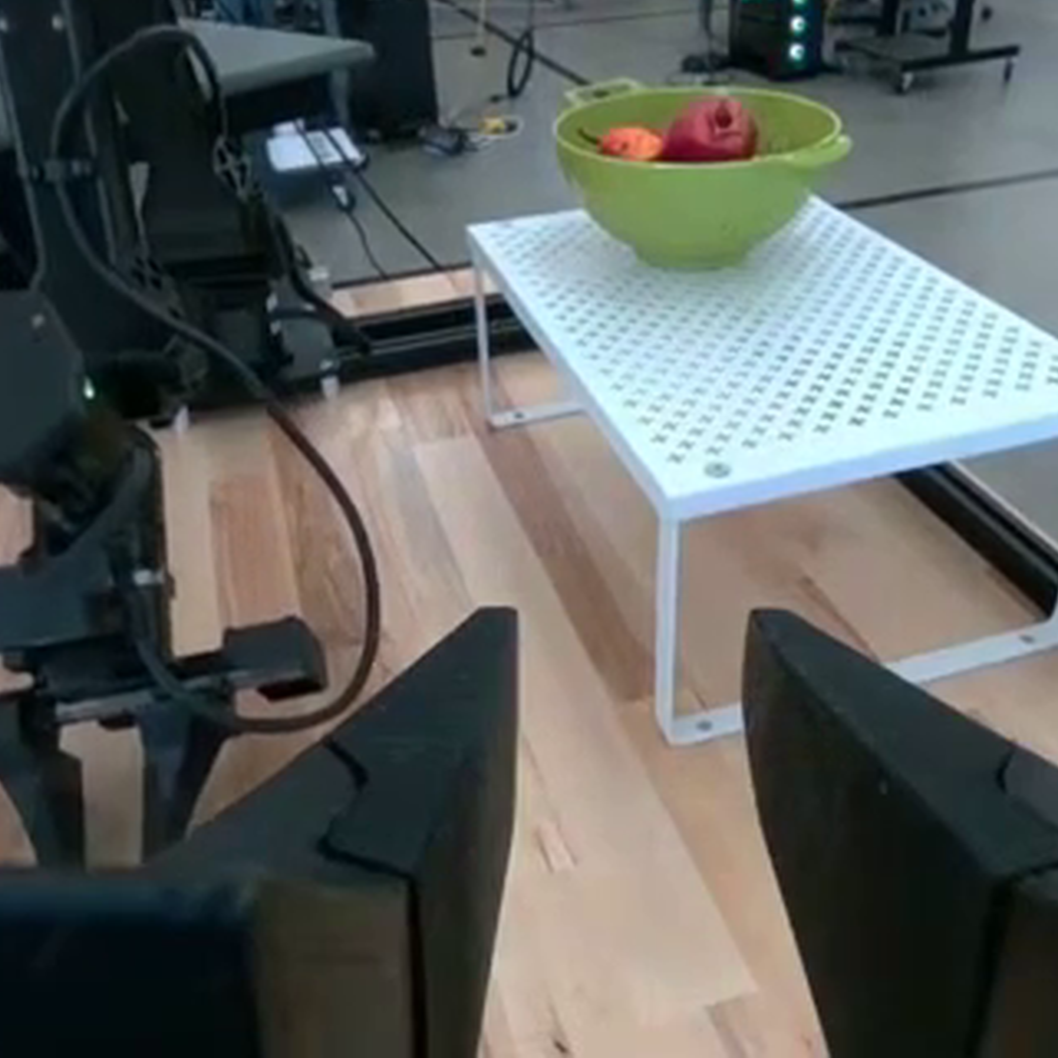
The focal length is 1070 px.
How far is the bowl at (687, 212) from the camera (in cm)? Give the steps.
Physical span ≈ 12.5 cm
Edge pixels: (565, 168), (815, 186)
Span in the image = √((815 − 565)² + (186 − 168)²) = 251 px
Distance = focal length × physical span ÷ span in the image = 1070 × 12.5 ÷ 251 = 53.3 cm
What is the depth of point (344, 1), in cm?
394.2
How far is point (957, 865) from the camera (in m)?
0.06
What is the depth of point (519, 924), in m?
0.40
